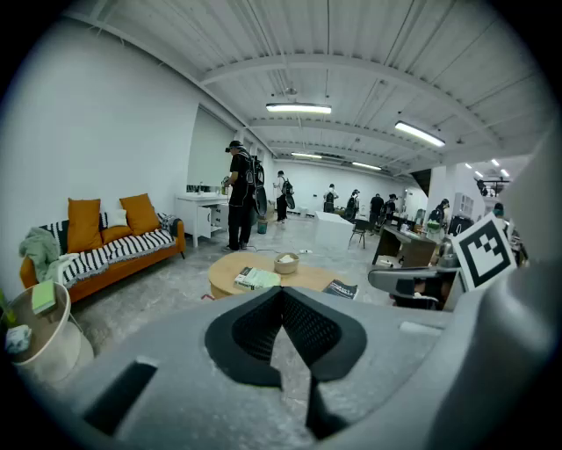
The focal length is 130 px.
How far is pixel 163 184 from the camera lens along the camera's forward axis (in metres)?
1.55

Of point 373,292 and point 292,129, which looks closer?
point 373,292

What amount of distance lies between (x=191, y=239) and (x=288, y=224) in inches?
112.23

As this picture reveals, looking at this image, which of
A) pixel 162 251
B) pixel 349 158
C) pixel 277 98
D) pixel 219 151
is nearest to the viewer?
pixel 162 251

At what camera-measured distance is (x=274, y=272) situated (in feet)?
2.86

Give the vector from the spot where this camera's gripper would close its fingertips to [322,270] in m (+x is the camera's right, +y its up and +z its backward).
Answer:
(0.303, -0.328, -0.860)

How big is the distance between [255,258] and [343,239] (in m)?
2.25

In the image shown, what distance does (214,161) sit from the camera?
8.938ft

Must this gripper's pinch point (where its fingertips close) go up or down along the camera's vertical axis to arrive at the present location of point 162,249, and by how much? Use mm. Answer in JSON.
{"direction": "down", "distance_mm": 244}

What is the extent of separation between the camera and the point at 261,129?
145.37 inches

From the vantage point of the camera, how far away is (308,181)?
493.0 cm

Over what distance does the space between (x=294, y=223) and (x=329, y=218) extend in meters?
1.64

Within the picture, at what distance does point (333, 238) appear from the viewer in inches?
106.88

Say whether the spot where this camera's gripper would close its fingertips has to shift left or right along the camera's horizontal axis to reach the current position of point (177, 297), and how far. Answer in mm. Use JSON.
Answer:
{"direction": "left", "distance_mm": 966}

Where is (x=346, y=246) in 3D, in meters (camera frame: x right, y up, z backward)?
(1.383, -0.548, -2.686)

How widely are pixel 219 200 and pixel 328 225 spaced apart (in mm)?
2227

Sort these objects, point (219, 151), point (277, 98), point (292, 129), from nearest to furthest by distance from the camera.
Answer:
point (277, 98), point (219, 151), point (292, 129)

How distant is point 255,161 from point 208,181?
152.2 centimetres

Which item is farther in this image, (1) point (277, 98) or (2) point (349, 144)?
(2) point (349, 144)

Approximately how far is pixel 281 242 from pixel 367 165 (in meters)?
4.45

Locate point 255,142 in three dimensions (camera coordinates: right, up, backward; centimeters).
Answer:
(-95.3, 271.2, -412.5)

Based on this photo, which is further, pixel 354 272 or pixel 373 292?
pixel 354 272

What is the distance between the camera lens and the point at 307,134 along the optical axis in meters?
3.64

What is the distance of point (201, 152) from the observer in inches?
89.20

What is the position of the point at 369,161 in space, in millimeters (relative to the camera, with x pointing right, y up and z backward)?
(3232, 2249, -4185)

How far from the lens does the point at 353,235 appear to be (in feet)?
12.60

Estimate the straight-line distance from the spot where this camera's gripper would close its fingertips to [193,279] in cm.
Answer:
158.2
